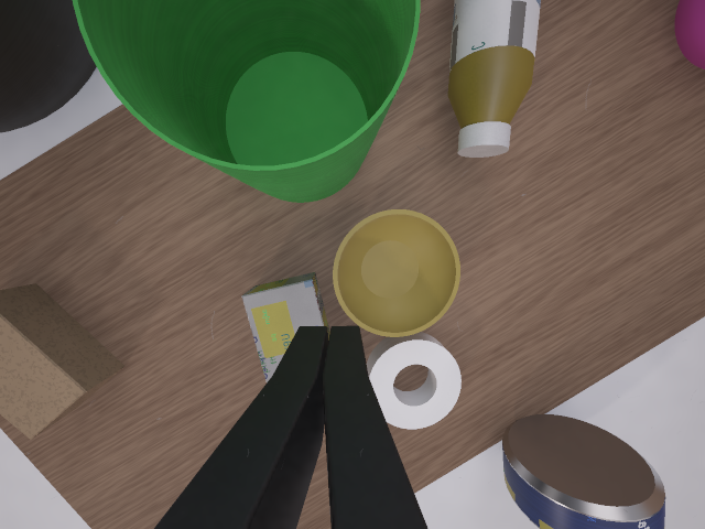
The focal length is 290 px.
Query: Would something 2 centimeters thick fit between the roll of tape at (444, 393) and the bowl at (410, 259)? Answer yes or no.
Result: No.
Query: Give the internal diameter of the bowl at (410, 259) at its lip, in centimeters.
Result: 8
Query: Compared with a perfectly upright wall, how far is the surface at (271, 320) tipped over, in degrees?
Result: 90
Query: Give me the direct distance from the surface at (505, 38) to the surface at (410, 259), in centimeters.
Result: 14
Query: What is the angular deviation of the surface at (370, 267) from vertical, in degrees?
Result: 90
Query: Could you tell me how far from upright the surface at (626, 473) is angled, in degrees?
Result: 0
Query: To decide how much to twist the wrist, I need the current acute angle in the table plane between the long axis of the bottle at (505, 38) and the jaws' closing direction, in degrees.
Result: 87
